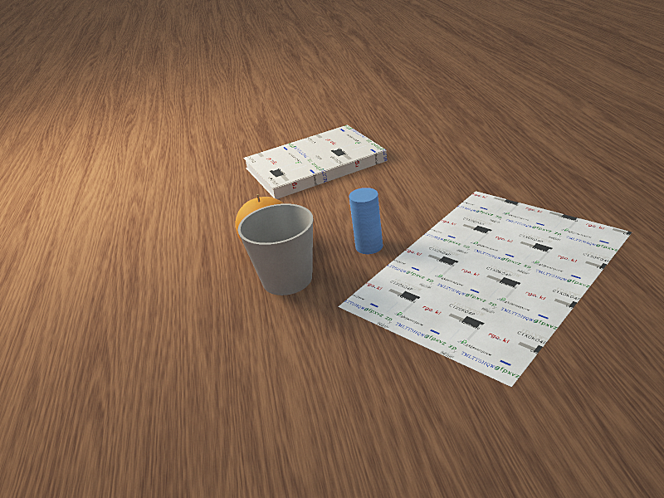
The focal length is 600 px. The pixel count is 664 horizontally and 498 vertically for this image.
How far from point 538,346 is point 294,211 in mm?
311

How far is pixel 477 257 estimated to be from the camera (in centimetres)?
71.8

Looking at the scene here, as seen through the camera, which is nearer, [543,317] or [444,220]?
[543,317]

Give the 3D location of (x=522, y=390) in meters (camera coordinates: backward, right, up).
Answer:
(-0.545, 0.172, -0.128)

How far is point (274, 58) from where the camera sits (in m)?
1.514

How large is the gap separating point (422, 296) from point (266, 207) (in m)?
0.212

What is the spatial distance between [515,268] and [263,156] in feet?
1.545

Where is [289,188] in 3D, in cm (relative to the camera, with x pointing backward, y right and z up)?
(-90.4, -6.4, 9.0)

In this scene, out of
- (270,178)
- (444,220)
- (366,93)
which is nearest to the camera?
(444,220)

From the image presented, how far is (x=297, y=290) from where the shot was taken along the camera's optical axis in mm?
706

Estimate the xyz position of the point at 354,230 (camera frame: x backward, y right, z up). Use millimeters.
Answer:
(-745, 28, 23)

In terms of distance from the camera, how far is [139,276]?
30.62 inches

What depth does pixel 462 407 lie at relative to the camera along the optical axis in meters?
0.538

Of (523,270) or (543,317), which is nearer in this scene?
(543,317)

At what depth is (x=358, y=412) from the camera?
21.61 inches

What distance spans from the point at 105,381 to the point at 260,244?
0.213 meters

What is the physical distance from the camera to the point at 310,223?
2.217 ft

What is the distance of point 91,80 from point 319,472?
136.8 cm

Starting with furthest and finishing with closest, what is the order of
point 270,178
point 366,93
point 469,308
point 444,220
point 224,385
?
1. point 366,93
2. point 270,178
3. point 444,220
4. point 469,308
5. point 224,385

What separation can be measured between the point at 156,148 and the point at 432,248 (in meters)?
0.618

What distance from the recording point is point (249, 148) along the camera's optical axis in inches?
42.24

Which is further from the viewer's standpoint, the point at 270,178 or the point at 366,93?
the point at 366,93

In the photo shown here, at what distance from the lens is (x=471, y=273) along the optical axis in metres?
0.695
